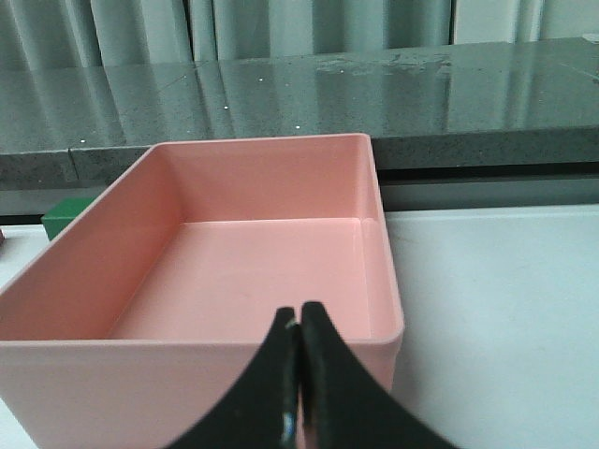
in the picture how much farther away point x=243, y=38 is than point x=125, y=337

Around 65 centimetres, I think.

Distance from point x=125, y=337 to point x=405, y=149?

The distance is about 33 centimetres.

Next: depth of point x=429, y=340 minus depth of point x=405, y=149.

About -15 centimetres.

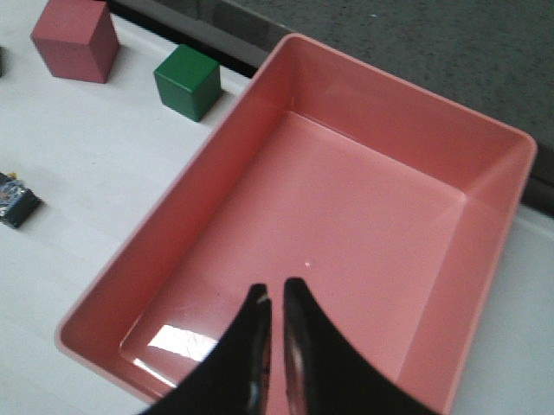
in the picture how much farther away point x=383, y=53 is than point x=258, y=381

Around 33 centimetres, I think.

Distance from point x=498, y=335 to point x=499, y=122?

The distance is about 19 centimetres.

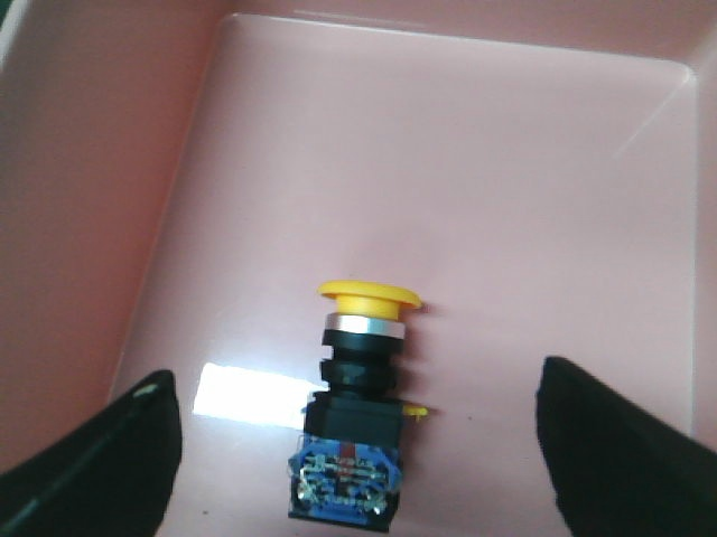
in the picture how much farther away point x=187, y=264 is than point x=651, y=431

Around 15 centimetres, I think.

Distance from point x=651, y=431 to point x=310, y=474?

The distance is about 12 centimetres.

